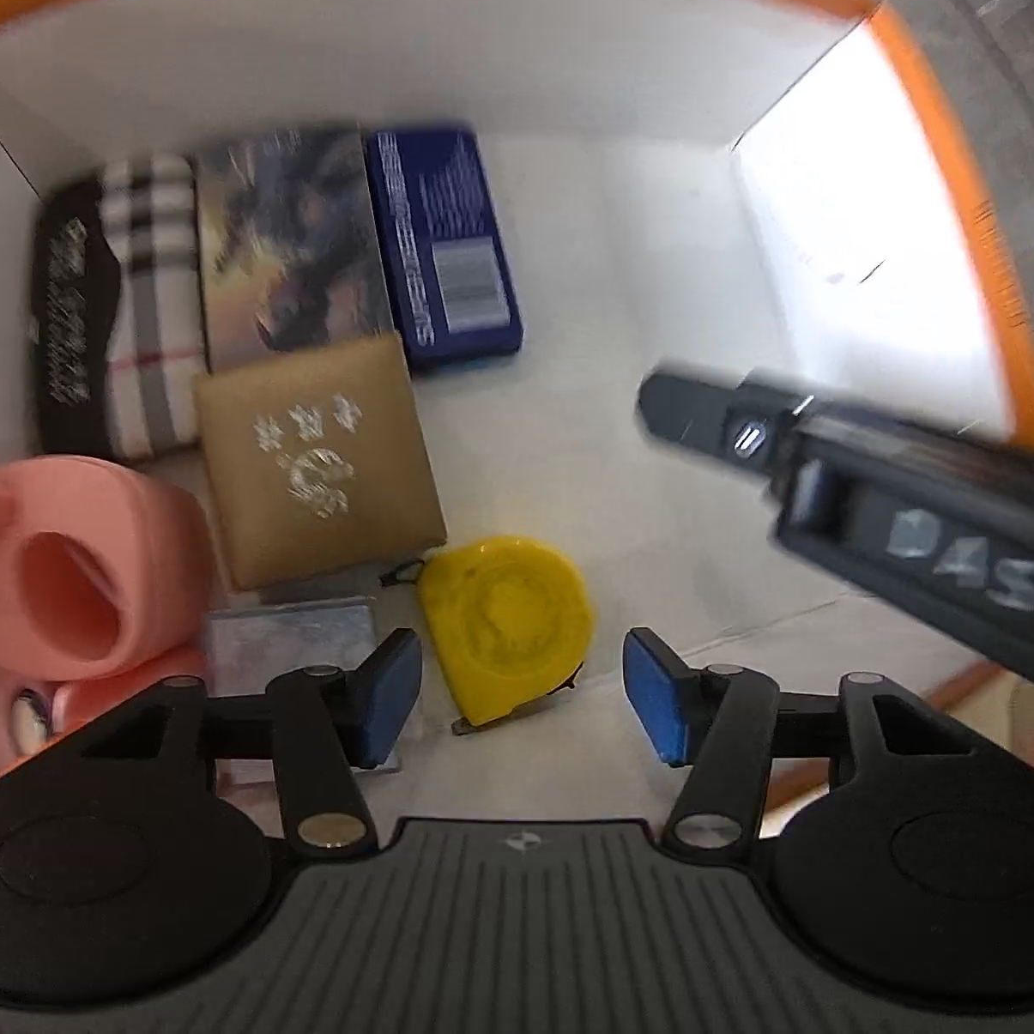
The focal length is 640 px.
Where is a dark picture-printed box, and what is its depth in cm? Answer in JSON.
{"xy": [288, 241], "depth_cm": 17.3}
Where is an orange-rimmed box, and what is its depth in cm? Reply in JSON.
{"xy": [383, 48], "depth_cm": 16.8}
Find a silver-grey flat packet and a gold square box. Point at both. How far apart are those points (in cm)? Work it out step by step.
Silver-grey flat packet: at (293, 644), depth ~ 16.7 cm
Gold square box: at (318, 460), depth ~ 15.0 cm
Difference in the image plane ~ 5.2 cm
Depth difference = 16.7 - 15.0 = 1.7 cm
Distance = sqrt(difference in the image plane**2 + depth difference**2) = sqrt(5.2**2 + 1.7**2) = 5.5 cm
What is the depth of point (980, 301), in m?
0.165
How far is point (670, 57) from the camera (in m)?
0.196
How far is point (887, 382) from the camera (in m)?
0.219
